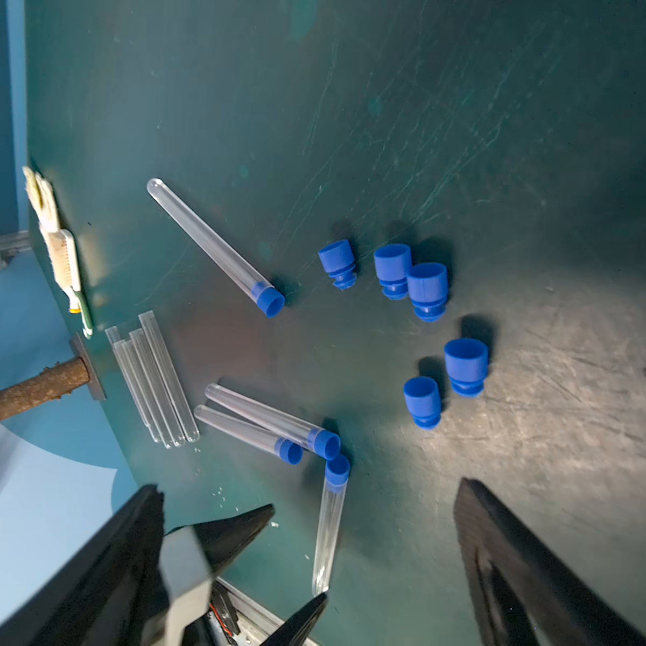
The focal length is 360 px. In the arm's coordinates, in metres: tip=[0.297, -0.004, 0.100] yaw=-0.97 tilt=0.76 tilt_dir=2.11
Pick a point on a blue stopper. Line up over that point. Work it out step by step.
Blue stopper: at (421, 393)
Spot straight below the gripper: (442, 372)
Gap right in the picture ≈ -0.008 m
Gap up in the picture ≈ -0.015 m
Picture right, in the arm's axes = (cos(yaw), sin(yaw)) = (cos(-0.97), sin(-0.97)) = (0.565, -0.825)
Picture up, in the arm's axes = (-sin(yaw), cos(yaw)) = (0.825, 0.565)
Move = gap right × picture right + gap up × picture up = -0.008 × (0.565, -0.825) + (-0.015) × (0.825, 0.565) = (-0.017, -0.002) m
New position = tip + move = (0.297, -0.004) + (-0.017, -0.002) = (0.280, -0.006) m
Length of the move = √((-0.017)² + (-0.002)²) = 0.017 m
Lined up before moving (within 0.02 m)? 0.017 < 0.02, so yes
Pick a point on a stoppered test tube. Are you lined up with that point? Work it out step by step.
Stoppered test tube: at (253, 283)
Spot straight below the gripper: (442, 372)
Gap right in the picture ≈ -0.129 m
Gap up in the picture ≈ 0.000 m
Picture right, in the arm's axes = (cos(yaw), sin(yaw)) = (cos(-0.97), sin(-0.97)) = (0.565, -0.825)
Picture up, in the arm's axes = (-sin(yaw), cos(yaw)) = (0.825, 0.565)
Move = gap right × picture right + gap up × picture up = -0.129 × (0.565, -0.825) + 0.000 × (0.825, 0.565) = (-0.073, 0.106) m
New position = tip + move = (0.297, -0.004) + (-0.073, 0.106) = (0.224, 0.102) m
Length of the move = √((-0.073)² + 0.106²) = 0.129 m
Lined up (within 0.02 m)? 0.129 ≥ 0.02, so no
